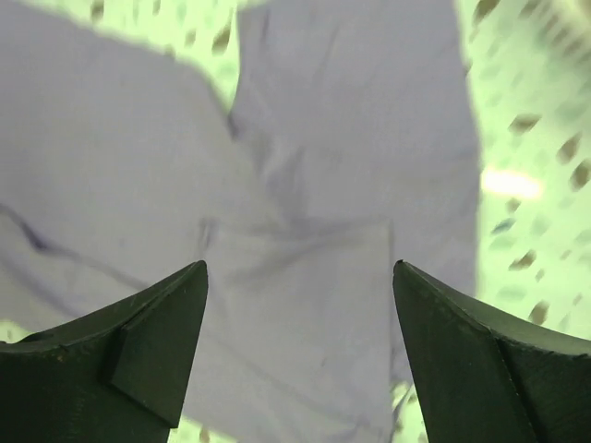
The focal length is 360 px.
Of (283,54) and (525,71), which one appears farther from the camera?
(283,54)

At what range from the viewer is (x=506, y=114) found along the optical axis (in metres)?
0.293

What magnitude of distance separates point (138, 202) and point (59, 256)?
0.389ft

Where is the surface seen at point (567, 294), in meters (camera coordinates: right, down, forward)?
(0.218, 0.056, 0.295)

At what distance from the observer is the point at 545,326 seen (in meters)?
0.301

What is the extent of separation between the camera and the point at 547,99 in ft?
0.938

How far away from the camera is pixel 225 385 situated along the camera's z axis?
36.7 centimetres

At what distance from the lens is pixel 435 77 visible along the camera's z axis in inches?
11.87

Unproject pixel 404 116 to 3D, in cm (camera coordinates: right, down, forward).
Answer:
(8.6, -9.4, 31.0)

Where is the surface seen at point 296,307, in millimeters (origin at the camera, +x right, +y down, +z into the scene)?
(-6, 76, 344)

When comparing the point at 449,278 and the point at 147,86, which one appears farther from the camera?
the point at 147,86

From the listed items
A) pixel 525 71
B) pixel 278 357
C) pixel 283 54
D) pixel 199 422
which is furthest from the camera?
pixel 199 422

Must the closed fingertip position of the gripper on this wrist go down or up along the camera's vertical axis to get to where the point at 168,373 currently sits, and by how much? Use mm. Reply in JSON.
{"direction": "down", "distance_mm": 25}

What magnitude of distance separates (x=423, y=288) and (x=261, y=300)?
25.6cm

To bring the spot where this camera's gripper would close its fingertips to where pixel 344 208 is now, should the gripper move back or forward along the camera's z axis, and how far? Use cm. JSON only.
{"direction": "forward", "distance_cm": 17.7}

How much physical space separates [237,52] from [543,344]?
0.342m

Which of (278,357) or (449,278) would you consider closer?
(449,278)

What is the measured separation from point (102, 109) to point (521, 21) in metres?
0.390

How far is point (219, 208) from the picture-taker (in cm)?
35.1

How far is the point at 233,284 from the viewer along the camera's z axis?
13.96 inches

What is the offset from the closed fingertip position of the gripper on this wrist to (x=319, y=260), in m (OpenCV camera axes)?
(0.016, 0.013, 0.187)

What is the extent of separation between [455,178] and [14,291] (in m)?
0.488

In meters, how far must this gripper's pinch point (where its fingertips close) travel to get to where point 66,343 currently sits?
0.093

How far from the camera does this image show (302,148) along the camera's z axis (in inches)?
12.98

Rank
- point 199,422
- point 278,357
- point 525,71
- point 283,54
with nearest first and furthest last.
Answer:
point 525,71 → point 283,54 → point 278,357 → point 199,422

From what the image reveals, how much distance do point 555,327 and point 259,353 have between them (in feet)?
0.864

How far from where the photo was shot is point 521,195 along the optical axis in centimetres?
29.6
